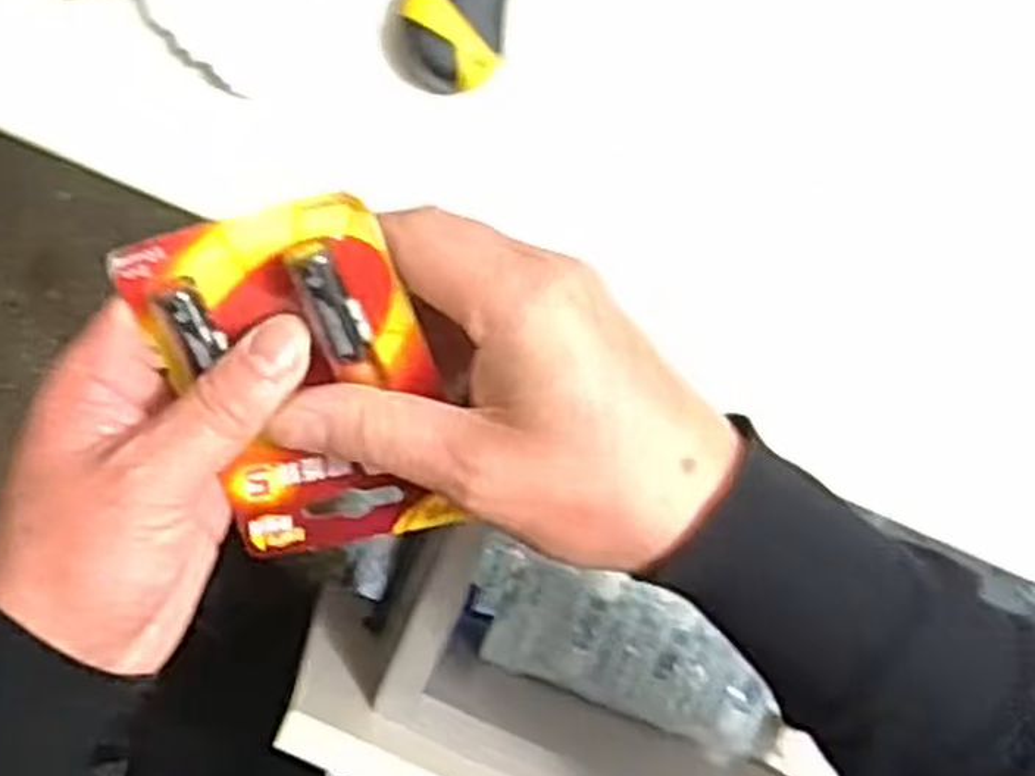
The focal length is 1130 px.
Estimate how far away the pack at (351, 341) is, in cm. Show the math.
Opposite edges: (241, 215), (405, 535)
True size ≈ 10.9 cm
Size in pixels = √((405 - 241)² + (535 - 215)²) = 360 px
Depth = focal length × true size / size in pixels = 1130 × 10.9 / 360 = 34.2 cm
